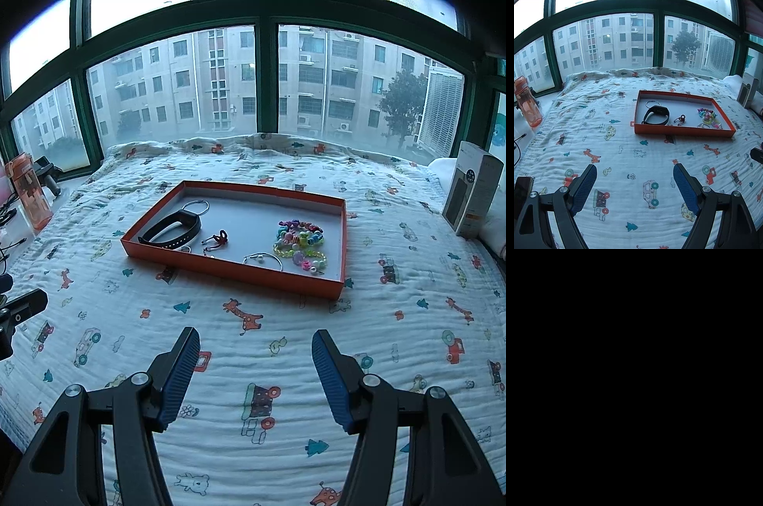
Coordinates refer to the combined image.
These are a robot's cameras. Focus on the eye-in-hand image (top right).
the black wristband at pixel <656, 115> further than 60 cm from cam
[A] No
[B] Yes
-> A
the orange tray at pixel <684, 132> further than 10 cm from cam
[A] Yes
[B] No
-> A
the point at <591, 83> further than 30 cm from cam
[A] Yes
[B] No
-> A
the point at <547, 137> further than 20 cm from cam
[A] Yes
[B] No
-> A
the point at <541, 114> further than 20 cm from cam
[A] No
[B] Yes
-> B
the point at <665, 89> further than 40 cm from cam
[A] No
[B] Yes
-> B
